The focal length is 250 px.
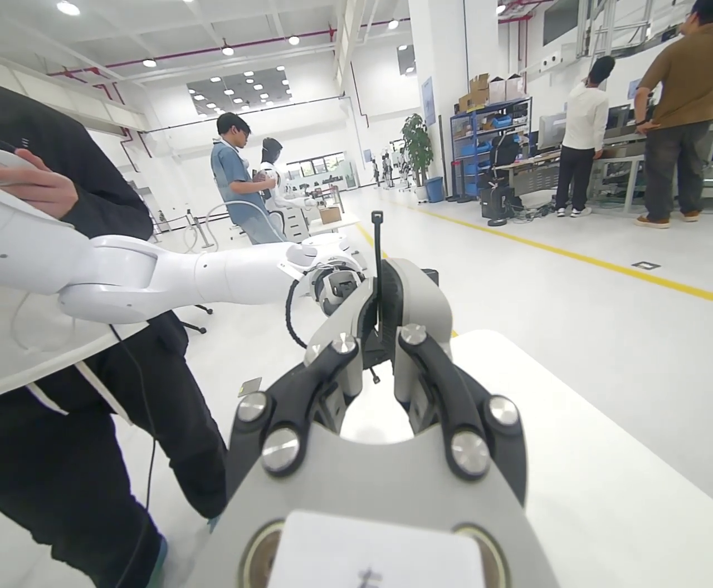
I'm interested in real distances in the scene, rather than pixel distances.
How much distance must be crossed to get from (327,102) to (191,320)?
6115 millimetres

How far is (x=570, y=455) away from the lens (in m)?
0.36

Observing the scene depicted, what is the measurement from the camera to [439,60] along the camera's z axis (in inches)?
161.79

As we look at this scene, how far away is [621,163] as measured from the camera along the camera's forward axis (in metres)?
3.01

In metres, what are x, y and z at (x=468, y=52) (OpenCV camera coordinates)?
(1.502, -3.680, 4.112)

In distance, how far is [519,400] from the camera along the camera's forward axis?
1.470 feet

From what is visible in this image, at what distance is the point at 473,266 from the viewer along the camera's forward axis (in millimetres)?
2442

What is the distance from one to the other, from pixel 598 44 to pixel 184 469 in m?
5.05

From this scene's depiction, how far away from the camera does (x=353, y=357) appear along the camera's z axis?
3.20 inches

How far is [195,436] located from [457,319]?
1512 millimetres

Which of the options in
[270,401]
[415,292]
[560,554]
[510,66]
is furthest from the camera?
[510,66]

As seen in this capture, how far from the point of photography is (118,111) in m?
5.10

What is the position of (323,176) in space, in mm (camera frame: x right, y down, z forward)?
(-1462, -2661, 6709)

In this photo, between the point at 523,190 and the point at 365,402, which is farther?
the point at 523,190

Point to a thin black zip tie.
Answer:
(378, 245)

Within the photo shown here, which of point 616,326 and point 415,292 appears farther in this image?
point 616,326

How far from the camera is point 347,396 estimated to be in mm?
86

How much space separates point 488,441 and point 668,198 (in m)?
3.52
